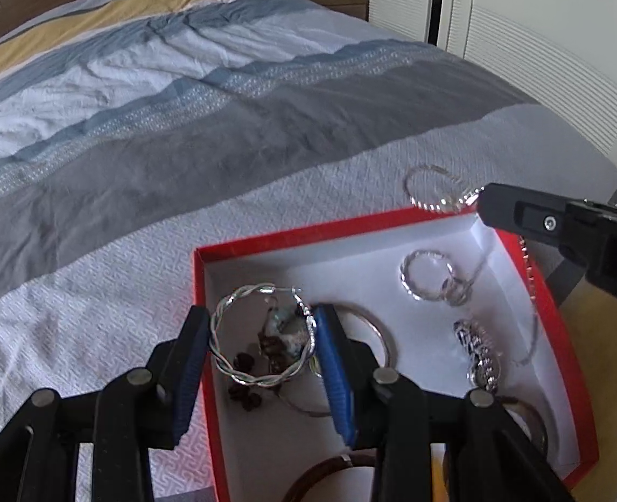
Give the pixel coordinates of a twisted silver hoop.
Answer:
[263,342]

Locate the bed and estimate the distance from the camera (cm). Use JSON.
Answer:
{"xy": [160, 134], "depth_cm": 30.6}

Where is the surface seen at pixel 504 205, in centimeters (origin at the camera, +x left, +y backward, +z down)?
(-8.1, -11.8, -1.7)

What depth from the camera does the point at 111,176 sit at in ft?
0.874

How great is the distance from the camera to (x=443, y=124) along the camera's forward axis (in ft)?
1.037

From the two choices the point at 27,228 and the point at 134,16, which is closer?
the point at 27,228

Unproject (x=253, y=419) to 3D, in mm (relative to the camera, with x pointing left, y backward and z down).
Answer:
(26, -159, 91)

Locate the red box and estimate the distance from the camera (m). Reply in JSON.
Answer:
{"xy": [543, 296], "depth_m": 0.170}

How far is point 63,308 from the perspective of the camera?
18.6 cm

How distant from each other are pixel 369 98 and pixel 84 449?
16.13 inches

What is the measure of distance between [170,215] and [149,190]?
42 mm

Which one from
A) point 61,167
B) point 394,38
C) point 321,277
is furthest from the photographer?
point 394,38

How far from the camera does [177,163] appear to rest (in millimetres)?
274

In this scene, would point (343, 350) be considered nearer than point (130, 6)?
Yes

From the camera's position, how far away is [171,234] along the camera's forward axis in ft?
0.738

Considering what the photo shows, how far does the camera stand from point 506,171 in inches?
10.69

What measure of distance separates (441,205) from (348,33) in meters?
0.490

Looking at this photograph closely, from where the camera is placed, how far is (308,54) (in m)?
0.448

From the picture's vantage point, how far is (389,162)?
0.897ft
